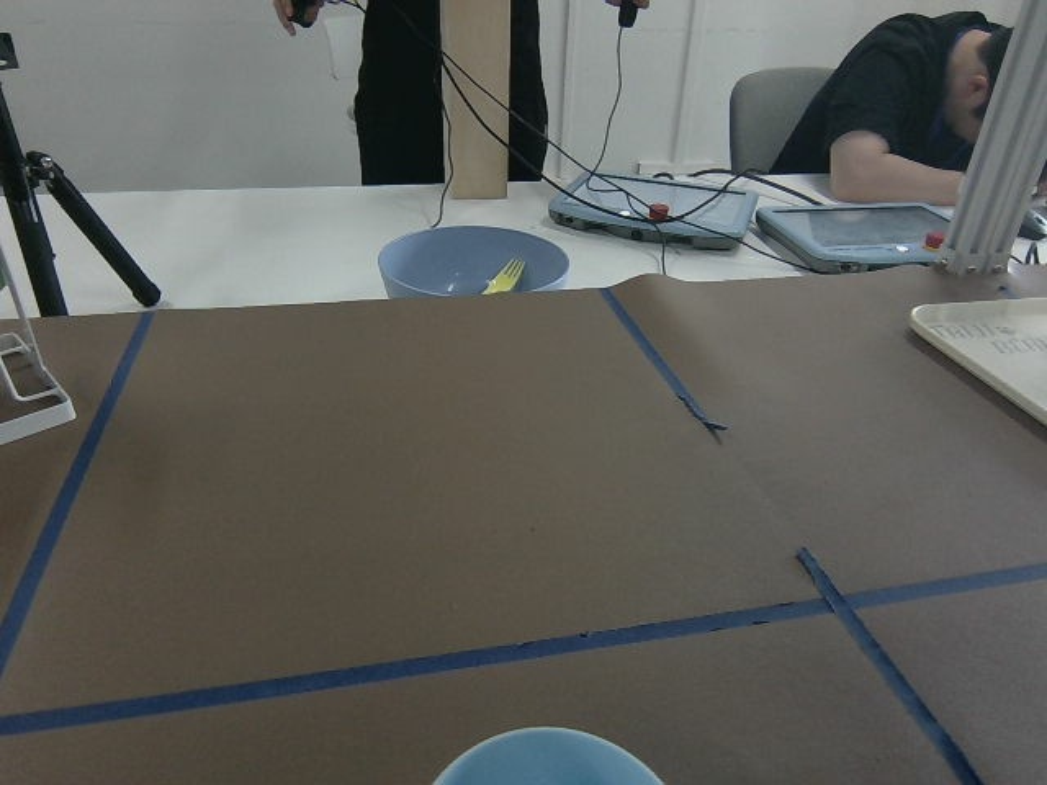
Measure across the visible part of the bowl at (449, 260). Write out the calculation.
True size ≈ 19.5 cm
Edge pixels: (378, 263), (566, 257)
Size in the image = √((566 − 378)² + (263 − 257)²) = 188 px
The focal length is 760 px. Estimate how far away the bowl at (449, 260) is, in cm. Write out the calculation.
Distance = focal length × true size / size in the image = 760 × 19.5 / 188 = 78.8 cm
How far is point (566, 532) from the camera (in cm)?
42.8
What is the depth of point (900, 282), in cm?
75.5
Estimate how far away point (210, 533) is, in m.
0.41
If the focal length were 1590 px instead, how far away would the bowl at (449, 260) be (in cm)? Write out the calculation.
Distance = focal length × true size / size in the image = 1590 × 19.5 / 188 = 164.9 cm
